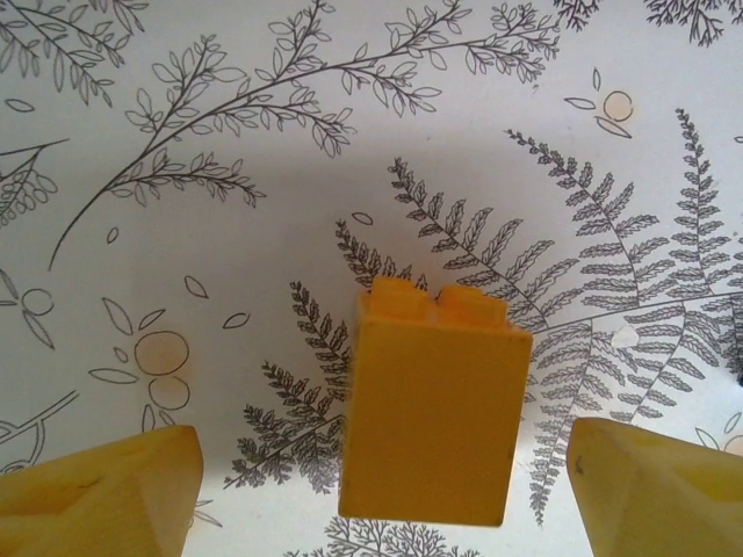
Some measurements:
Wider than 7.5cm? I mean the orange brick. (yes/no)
no
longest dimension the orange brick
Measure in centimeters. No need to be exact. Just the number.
5
